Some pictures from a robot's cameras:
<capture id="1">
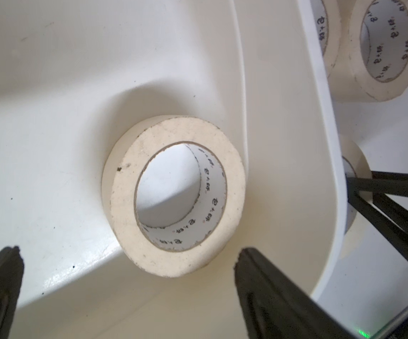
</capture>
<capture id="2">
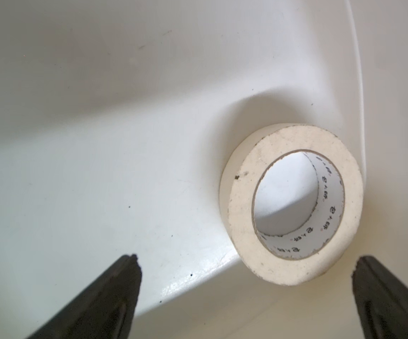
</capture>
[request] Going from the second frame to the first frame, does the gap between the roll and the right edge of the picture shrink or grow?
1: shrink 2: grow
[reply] 2: grow
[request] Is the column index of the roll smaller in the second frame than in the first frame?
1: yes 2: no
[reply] 2: no
